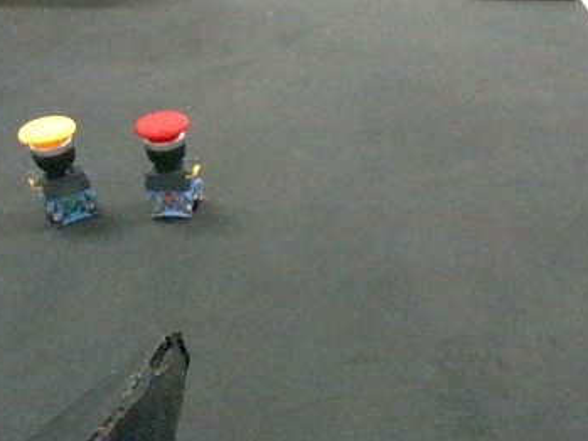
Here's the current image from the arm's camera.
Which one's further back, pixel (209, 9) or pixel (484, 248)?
pixel (209, 9)
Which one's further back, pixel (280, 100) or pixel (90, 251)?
pixel (280, 100)
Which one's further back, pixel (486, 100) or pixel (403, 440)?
pixel (486, 100)
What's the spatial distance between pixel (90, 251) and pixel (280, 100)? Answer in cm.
31.5
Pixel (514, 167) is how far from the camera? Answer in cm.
59.8
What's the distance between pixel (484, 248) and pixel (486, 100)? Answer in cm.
29.8
